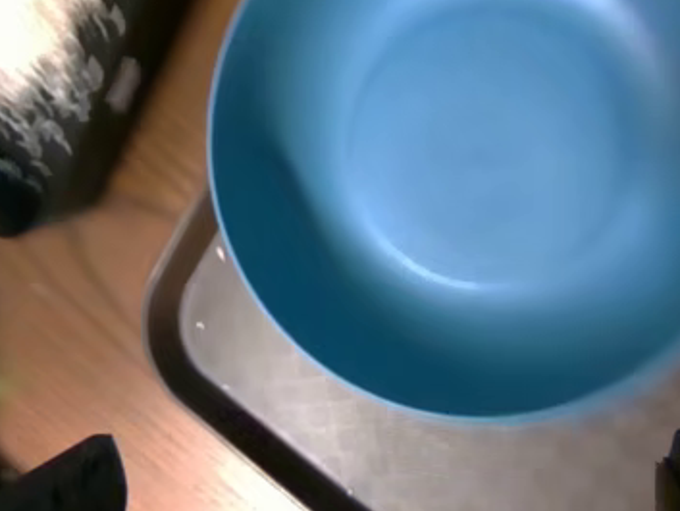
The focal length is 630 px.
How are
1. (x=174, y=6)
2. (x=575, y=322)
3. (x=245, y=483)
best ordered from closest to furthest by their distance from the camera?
1. (x=575, y=322)
2. (x=174, y=6)
3. (x=245, y=483)

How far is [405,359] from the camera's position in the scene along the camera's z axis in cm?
26.1

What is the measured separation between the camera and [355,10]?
10.17 inches

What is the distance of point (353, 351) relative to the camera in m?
0.258

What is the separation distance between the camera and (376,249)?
28.4 centimetres

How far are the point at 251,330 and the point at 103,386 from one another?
10.1 centimetres

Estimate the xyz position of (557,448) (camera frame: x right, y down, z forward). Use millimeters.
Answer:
(95, 84, 265)

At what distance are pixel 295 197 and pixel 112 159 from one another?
10.7cm

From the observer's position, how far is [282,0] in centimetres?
24.7

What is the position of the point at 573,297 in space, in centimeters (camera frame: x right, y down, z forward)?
(9.6, 1.7, 25.1)

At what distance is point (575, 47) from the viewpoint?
24.6cm

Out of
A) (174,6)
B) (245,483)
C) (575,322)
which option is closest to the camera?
(575,322)

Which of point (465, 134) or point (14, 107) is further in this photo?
point (14, 107)

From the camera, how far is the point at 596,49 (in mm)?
244

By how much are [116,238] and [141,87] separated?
3.15 inches

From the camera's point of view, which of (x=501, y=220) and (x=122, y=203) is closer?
(x=501, y=220)

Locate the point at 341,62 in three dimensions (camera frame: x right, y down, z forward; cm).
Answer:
(0.1, -8.3, 27.1)

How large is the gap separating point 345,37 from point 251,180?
7.2 centimetres

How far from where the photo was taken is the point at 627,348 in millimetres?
221

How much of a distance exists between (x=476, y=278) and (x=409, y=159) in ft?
0.198

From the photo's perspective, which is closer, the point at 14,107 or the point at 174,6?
the point at 174,6

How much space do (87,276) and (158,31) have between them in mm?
136

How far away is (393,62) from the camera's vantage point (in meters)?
0.272
